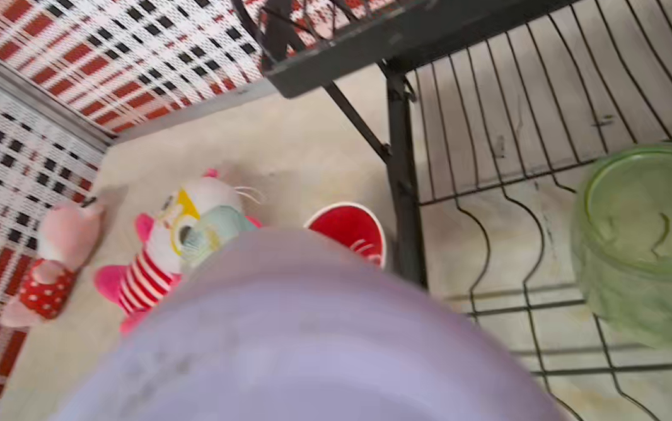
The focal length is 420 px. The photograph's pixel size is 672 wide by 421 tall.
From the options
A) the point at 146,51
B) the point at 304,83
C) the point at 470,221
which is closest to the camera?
the point at 304,83

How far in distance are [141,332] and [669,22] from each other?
0.443 metres

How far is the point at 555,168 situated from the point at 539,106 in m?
0.058

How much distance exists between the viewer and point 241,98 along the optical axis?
63.9cm

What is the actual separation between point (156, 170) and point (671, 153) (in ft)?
2.135

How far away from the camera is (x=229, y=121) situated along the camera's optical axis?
62.8cm

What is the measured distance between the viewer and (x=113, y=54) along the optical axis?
643 mm

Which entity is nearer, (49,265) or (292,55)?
(292,55)

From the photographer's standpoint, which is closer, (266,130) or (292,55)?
(292,55)

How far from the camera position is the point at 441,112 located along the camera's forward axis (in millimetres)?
438

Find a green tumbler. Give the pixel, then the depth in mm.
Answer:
(663, 245), 215 mm

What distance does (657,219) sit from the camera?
0.723 feet

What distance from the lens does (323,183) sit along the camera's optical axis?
1.581 ft

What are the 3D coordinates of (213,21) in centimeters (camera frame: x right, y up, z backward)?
(-17.8, 25.6, -57.3)

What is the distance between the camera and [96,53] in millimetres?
644

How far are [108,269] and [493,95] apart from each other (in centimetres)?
46.1

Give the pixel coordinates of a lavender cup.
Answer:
[295, 410]

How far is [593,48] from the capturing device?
0.384m

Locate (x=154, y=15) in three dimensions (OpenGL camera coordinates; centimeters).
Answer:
(-26.6, 26.6, -56.8)
